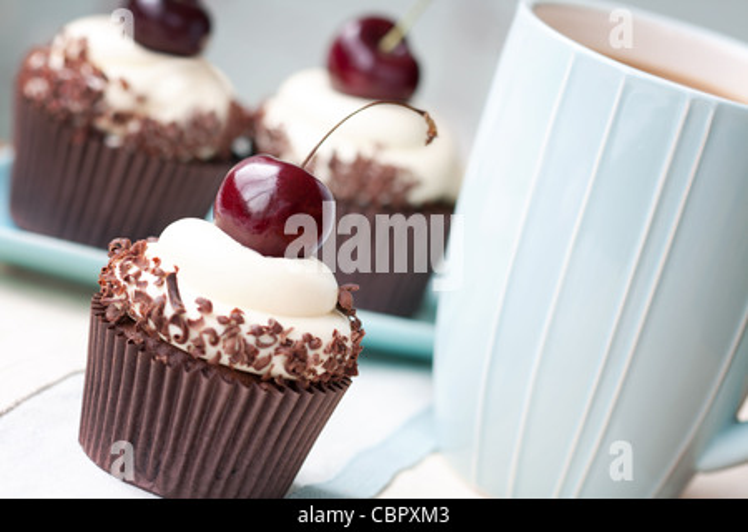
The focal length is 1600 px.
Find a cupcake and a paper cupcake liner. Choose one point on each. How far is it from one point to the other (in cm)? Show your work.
Cupcake: at (216, 348), depth ≈ 38.0 cm
Paper cupcake liner: at (193, 419), depth ≈ 38.7 cm
Gap in the image plane ≈ 1.9 cm
Depth gap = 38.7 - 38.0 = 0.7 cm
Distance = √(gap in the image plane² + depth gap²) = √(1.9² + 0.7²) = 2.0 cm
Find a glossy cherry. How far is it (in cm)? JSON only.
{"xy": [283, 200], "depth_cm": 38.0}
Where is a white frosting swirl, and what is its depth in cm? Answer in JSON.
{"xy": [241, 298], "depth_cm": 38.4}
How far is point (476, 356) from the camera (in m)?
0.449
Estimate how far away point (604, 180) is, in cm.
41.4
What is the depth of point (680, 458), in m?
0.444
